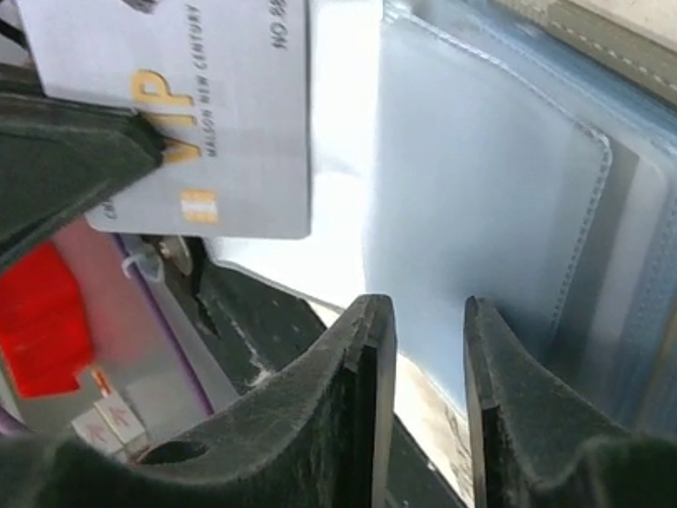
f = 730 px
1. Estimate depth: point (410, 350).
17.5 centimetres
2. What's the camera's distance to point (253, 167)?
16.9 centimetres
3. So how far away from us is point (674, 79) in this picture?
9.6 centimetres
4. In terms of distance to the camera, which is greater: point (582, 256) or point (87, 320)?
point (87, 320)
5. What's the camera's distance to point (9, 67)?
16.6 centimetres
6. Distance from point (410, 350) to point (674, 79)?
9.6 centimetres
7. If you stretched a string from point (87, 320) straight to point (9, 67), how long would it be?
63.2 centimetres
